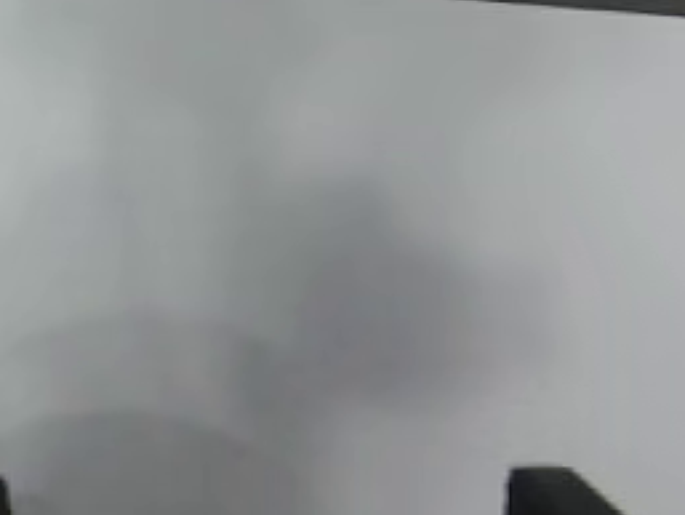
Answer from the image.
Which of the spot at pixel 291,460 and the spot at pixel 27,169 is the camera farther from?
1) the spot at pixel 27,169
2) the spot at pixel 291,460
1
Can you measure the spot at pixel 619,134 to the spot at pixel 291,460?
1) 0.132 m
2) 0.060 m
1
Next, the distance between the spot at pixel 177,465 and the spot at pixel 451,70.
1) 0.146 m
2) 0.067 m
1
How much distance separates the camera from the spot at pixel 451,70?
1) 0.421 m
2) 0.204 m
1
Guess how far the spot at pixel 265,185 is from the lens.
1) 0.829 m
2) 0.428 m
2
